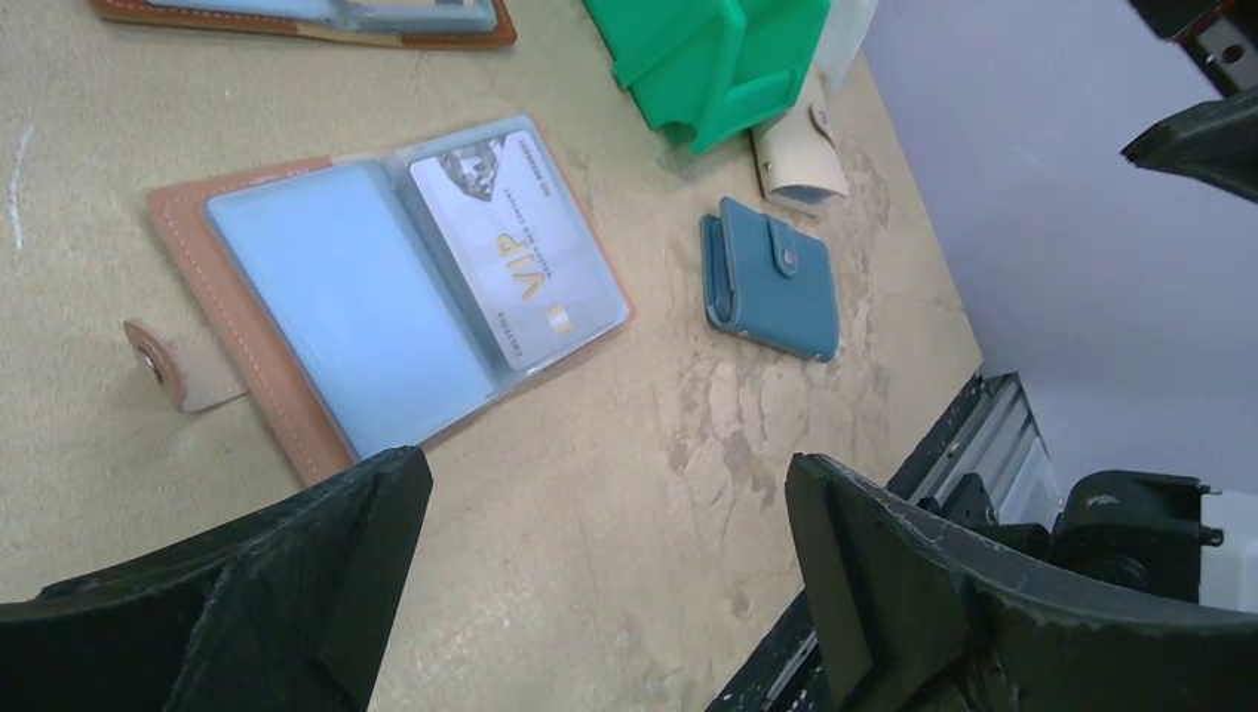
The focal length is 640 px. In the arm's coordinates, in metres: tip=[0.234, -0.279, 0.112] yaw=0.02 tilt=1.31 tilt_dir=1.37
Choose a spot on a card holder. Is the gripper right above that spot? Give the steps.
Card holder: pixel (770, 303)
Where the gripper would land: (423, 516)
Gap right in the picture ≈ 0.177 m
Gap up in the picture ≈ 0.134 m
Picture right, in the arm's axes = (cos(yaw), sin(yaw)) = (cos(0.02), sin(0.02)) = (1.000, 0.020)
Picture up, in the arm's axes = (-sin(yaw), cos(yaw)) = (-0.020, 1.000)
Move = gap right × picture right + gap up × picture up = 0.177 × (1.000, 0.020) + 0.134 × (-0.020, 1.000) = (0.174, 0.138) m
New position = tip + move = (0.234, -0.279) + (0.174, 0.138) = (0.408, -0.141) m
Distance to move = √(0.174² + 0.138²) = 0.222 m
Lined up (within 0.02 m)? 0.222 ≥ 0.02, so no
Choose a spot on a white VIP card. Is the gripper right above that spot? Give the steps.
White VIP card: pixel (539, 278)
Where the gripper would land: (423, 516)
Gap right in the picture ≈ 0.025 m
Gap up in the picture ≈ 0.094 m
Picture right, in the arm's axes = (cos(yaw), sin(yaw)) = (cos(0.02), sin(0.02)) = (1.000, 0.020)
Picture up, in the arm's axes = (-sin(yaw), cos(yaw)) = (-0.020, 1.000)
Move = gap right × picture right + gap up × picture up = 0.025 × (1.000, 0.020) + 0.094 × (-0.020, 1.000) = (0.023, 0.095) m
New position = tip + move = (0.234, -0.279) + (0.023, 0.095) = (0.257, -0.184) m
Distance to move = √(0.023² + 0.095²) = 0.098 m
Lined up (within 0.02 m)? 0.098 ≥ 0.02, so no
